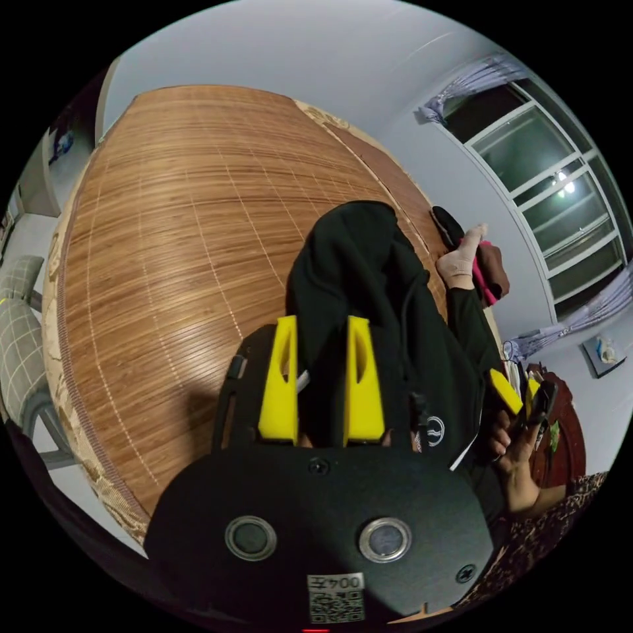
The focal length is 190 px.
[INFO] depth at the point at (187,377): 151 millimetres
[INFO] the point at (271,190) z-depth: 291 millimetres
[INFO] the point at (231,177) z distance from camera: 251 millimetres
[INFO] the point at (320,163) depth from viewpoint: 421 millimetres
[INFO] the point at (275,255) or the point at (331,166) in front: the point at (275,255)
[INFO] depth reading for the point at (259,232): 250 millimetres
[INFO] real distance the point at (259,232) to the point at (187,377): 215 millimetres
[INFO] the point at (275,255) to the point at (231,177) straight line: 189 millimetres
